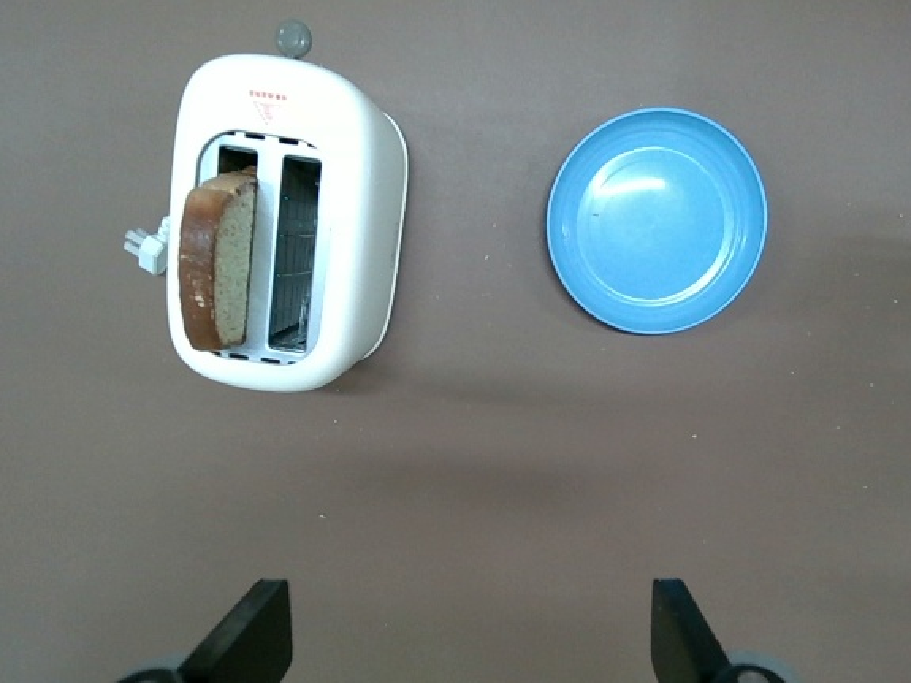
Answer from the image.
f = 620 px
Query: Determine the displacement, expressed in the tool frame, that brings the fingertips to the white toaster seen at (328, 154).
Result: Left: 4.3 in, up: 6.9 in, forward: 9.7 in.
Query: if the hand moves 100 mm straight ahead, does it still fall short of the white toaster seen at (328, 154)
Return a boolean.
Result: True
